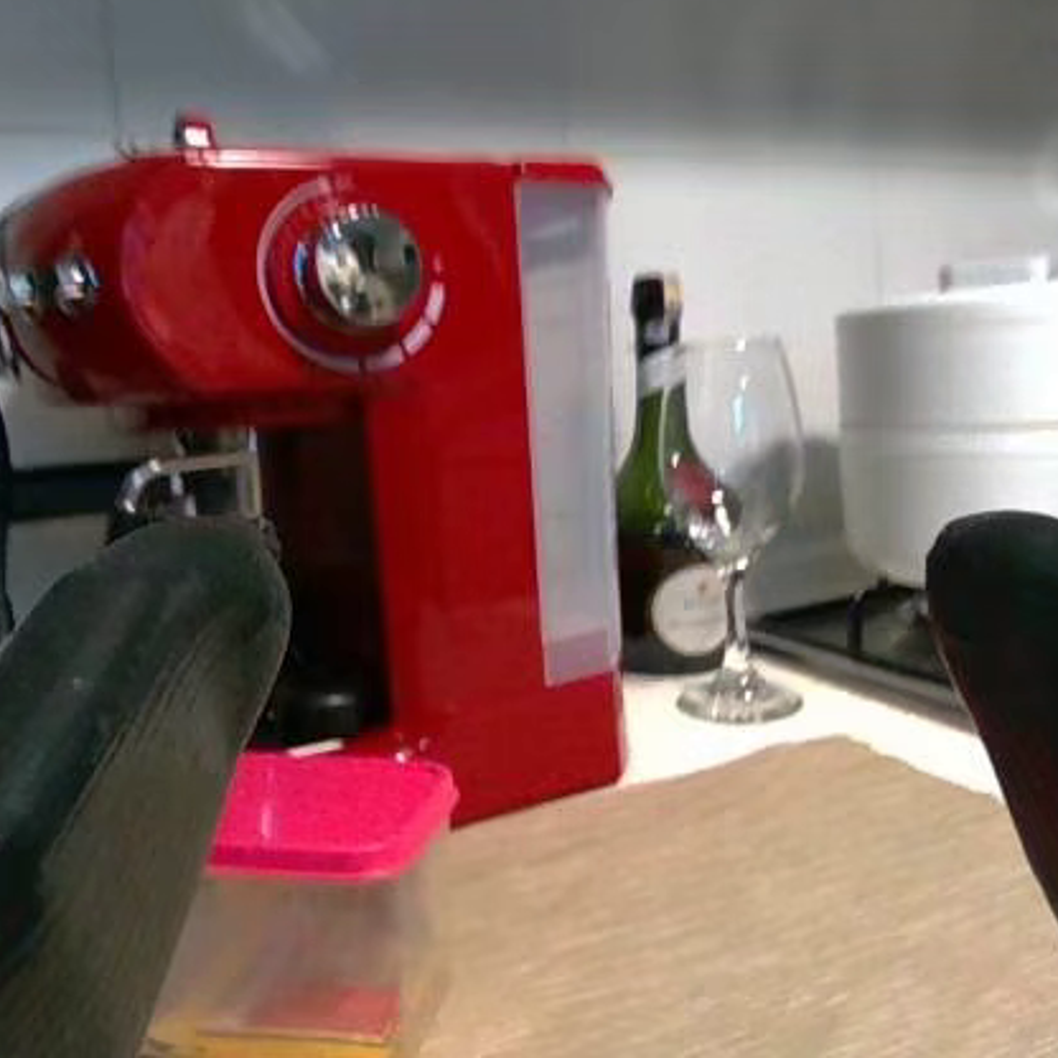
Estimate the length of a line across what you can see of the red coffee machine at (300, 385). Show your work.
Actual size ≈ 24.0 cm
Opposite edges: (294, 153), (310, 738)
Apparent size = sqrt((310 - 294)^2 + (738 - 153)^2) = 585 px
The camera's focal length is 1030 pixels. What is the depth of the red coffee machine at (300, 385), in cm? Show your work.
Depth = focal length * actual size / apparent size = 1030 * 24.0 / 585 = 42.3 cm
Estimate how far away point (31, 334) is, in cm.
40.7
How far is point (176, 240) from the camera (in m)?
0.380
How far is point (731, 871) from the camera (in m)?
0.373
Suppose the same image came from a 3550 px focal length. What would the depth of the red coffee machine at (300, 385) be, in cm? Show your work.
Depth = focal length * actual size / apparent size = 3550 * 24.0 / 585 = 145.6 cm
